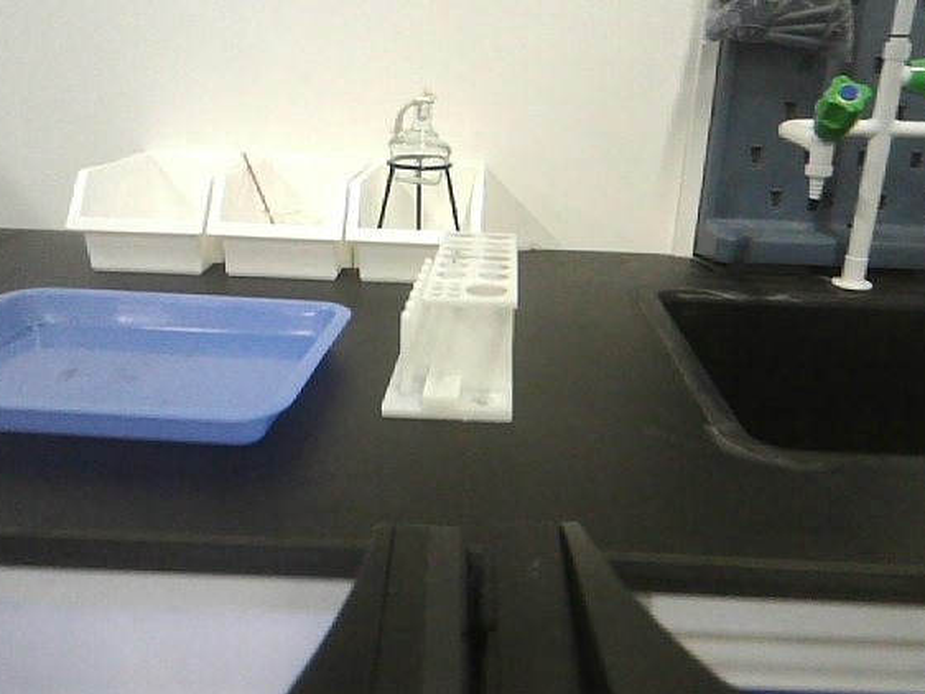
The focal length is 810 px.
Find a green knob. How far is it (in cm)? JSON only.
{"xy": [840, 107], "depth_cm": 75.2}
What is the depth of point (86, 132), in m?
1.12
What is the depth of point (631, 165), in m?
1.12
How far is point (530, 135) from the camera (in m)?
1.11
